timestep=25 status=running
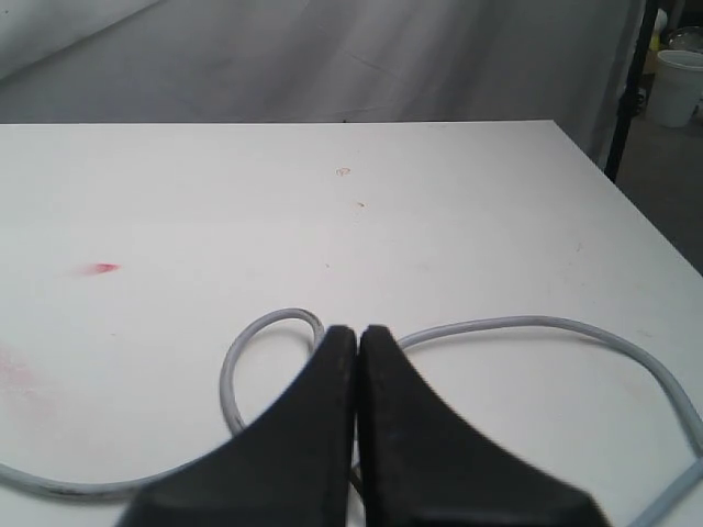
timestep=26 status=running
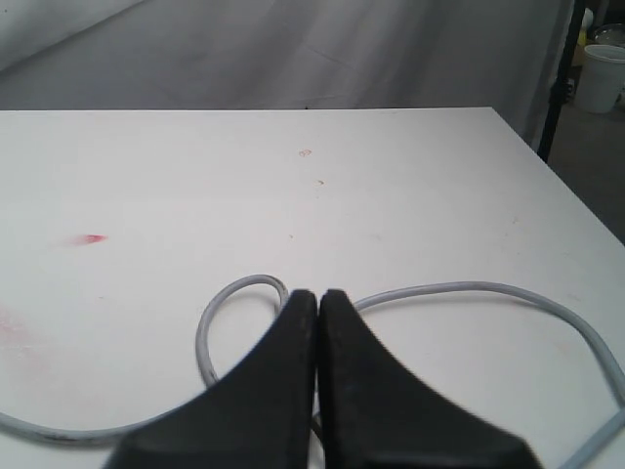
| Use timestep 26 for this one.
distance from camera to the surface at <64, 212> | 45.6 cm |
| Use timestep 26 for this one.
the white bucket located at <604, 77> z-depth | 233.6 cm |
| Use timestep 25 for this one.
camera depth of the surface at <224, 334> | 36.8 cm |
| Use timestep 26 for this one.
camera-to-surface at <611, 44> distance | 259.4 cm |
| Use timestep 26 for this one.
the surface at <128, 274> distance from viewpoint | 38.8 cm |
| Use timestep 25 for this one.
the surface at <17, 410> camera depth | 31.3 cm |
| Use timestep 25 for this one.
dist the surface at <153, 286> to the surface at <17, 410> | 12.1 cm |
